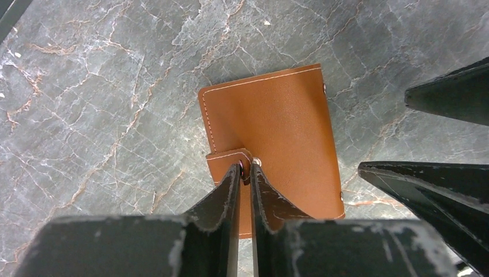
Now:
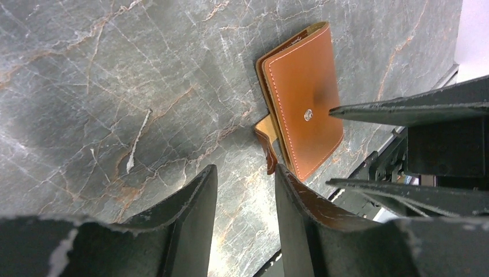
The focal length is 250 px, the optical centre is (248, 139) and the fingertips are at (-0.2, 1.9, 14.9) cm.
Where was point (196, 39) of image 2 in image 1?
[176, 135]
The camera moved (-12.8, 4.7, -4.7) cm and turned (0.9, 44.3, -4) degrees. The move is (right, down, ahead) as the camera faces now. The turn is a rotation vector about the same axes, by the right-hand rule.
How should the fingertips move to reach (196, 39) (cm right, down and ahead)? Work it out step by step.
In image 1: (176, 135)
Lens distortion: small
With the camera's turn undone = (176, 135) rotated by (-0.9, -44.3, 4) degrees = (-190, 116)
Parallax in x = -190 − 196 = -386 px
Pixels from centre = -190 − 248 = -438 px
Depth = (focal length × move right − pixels from centre × move ahead) / parallax = (250 × (-12.8) − (-438) × (-4.7)) / (-386) = (-3200 − 2058.6) / (-386) = -5258.6 / (-386) = 13.6 cm
Right of the camera = (x − centre x) × depth / focal length = (196 − 248) × 13.6 / 250 = -2.8 cm
Down from the camera = (y − centre y) × depth / focal length = (39 − 139) × 13.6 / 250 = -5.4 cm
Offset = (right, down, depth) − fingertips = (-2.8, -5.4, 13.6) − (-0.2, 1.9, 14.9) = (-2.6, -7.3, -1.3) cm
Between the fingers? no
